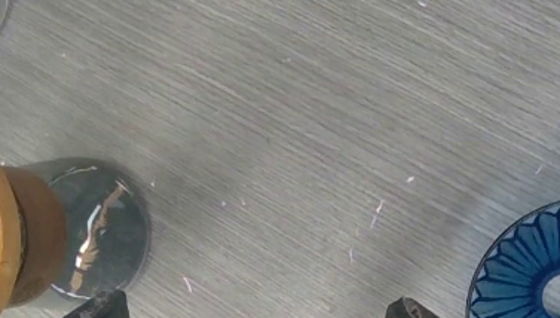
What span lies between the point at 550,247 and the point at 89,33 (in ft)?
0.929

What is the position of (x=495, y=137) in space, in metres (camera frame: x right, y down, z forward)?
(0.109, -0.010, 0.331)

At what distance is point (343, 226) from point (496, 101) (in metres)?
0.101

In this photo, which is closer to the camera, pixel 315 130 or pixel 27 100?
pixel 315 130

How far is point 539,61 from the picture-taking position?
329 mm

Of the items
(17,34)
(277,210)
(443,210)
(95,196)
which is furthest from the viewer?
(17,34)

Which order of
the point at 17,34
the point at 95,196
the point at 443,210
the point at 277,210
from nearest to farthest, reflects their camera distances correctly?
the point at 443,210, the point at 277,210, the point at 95,196, the point at 17,34

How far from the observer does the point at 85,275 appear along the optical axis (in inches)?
14.80

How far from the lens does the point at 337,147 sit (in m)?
0.350

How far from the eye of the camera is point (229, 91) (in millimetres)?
369

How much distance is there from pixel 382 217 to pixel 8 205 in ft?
0.612

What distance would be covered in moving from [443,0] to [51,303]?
284mm

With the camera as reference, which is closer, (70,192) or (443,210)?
(443,210)

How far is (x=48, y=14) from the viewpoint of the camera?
404 mm

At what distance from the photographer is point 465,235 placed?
329mm

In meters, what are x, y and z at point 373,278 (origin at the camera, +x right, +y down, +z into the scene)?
(0.050, 0.064, 0.338)

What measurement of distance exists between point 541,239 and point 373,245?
95 millimetres

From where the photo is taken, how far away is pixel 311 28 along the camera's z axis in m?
0.361

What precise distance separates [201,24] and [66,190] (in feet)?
0.417

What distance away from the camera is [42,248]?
279mm

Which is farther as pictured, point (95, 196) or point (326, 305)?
point (95, 196)

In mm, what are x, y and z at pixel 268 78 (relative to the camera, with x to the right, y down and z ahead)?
(-7, -44, 364)

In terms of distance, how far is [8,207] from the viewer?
24.3 cm
